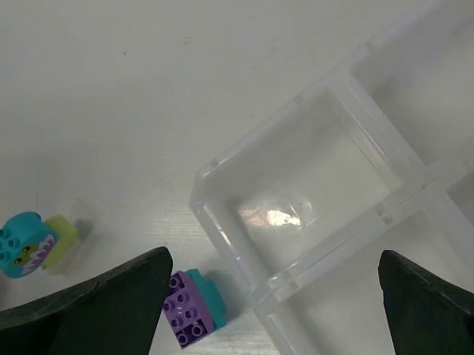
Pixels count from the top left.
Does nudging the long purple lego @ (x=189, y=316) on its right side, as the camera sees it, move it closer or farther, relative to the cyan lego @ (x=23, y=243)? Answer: closer
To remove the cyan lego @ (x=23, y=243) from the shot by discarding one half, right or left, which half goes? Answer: left
